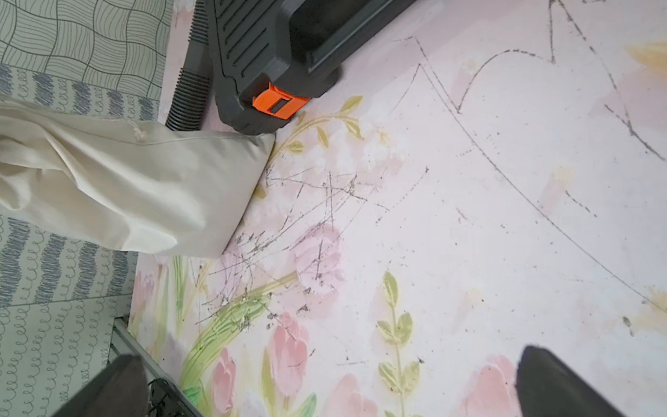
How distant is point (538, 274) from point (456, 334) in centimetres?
7.5

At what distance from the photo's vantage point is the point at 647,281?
235mm

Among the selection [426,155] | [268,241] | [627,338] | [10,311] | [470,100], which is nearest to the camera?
[627,338]

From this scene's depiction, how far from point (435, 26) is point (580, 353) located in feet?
0.791

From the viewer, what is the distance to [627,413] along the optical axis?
0.244 m

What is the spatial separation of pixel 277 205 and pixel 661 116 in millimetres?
350

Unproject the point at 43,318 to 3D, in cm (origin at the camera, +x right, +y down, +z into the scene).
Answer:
(-49.1, 16.8, 70.8)

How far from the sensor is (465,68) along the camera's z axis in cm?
30.8

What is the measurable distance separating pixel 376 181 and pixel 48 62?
620 mm

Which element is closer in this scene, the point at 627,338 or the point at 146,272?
the point at 627,338

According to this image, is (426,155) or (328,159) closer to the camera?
(426,155)

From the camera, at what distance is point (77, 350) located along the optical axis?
756mm

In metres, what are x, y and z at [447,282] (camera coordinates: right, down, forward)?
(0.087, 0.050, 0.319)

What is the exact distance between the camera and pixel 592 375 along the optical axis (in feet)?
0.835

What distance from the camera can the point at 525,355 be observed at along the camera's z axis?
10.1 centimetres

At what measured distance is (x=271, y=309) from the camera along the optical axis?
466 millimetres

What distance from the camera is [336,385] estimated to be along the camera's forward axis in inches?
15.56

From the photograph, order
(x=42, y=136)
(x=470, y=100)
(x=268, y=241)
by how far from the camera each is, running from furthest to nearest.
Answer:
(x=268, y=241) > (x=42, y=136) > (x=470, y=100)

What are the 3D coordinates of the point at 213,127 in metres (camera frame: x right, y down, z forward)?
(-0.178, -0.114, 0.583)

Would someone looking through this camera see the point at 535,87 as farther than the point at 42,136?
No

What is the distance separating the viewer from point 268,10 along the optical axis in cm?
36.3

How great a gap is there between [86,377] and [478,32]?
840 mm

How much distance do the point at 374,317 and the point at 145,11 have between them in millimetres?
701
